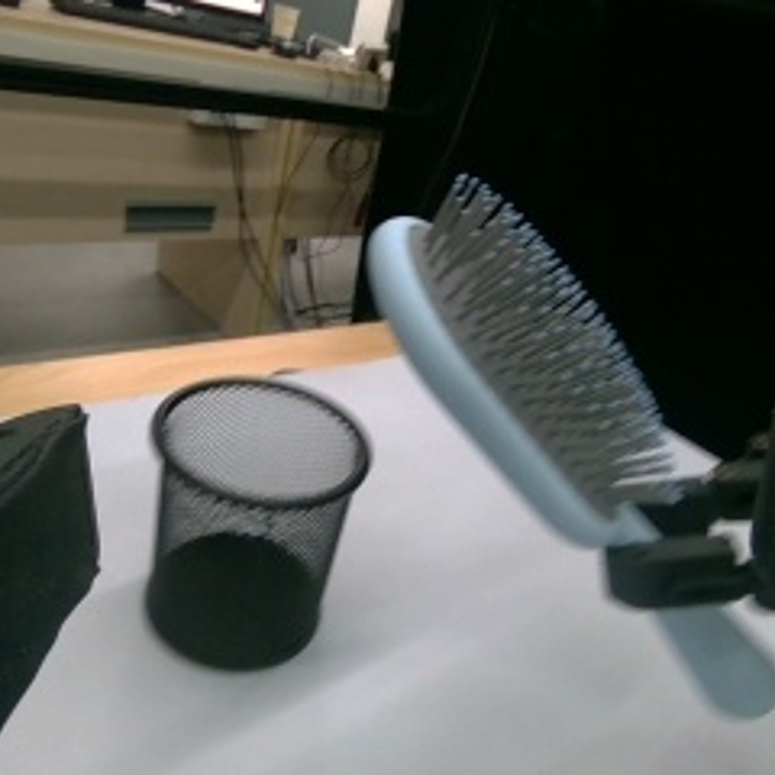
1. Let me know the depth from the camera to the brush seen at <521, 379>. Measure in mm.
203mm.
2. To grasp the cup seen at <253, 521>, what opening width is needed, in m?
0.072m.
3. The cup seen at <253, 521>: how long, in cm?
12.7cm.
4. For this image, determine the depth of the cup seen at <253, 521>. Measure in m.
0.258m.
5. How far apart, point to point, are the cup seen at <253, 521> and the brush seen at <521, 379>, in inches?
4.5in.
